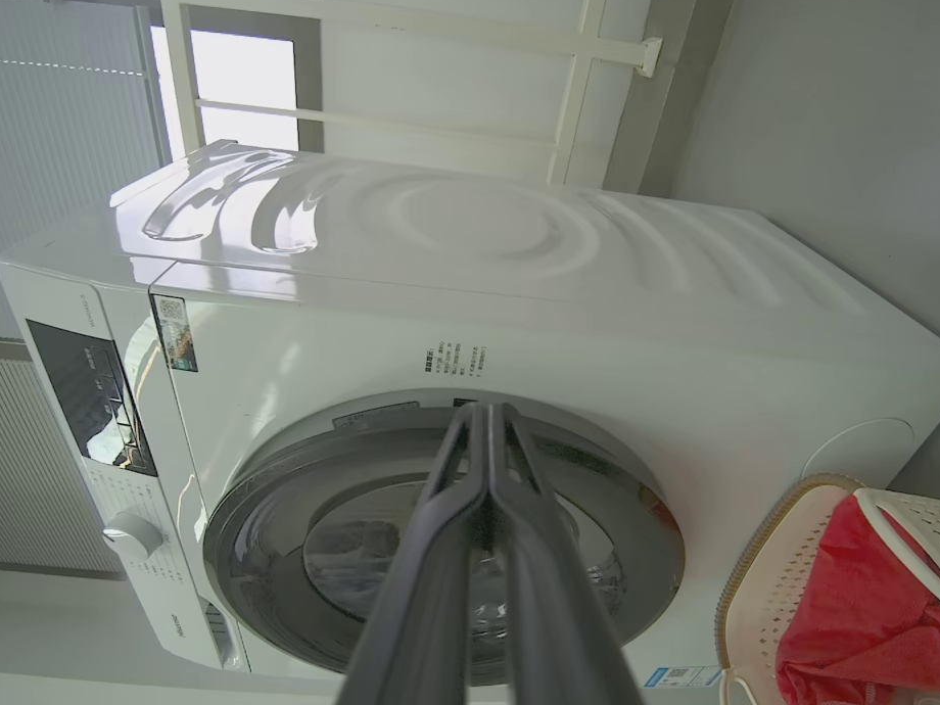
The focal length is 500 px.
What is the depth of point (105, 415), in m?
0.45
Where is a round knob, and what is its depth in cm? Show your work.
Position in the image: (133, 537)
Opposite edges: (113, 518), (149, 554)
Span in the image = sqrt((149 - 113)**2 + (554 - 518)**2) = 51 px
Actual span ~ 5.6 cm
Depth = focal length * actual span / span in the image = 500 * 5.6 / 51 = 54.9 cm
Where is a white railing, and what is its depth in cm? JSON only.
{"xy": [619, 54], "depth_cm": 100.0}
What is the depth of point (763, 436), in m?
0.44
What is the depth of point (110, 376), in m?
0.42
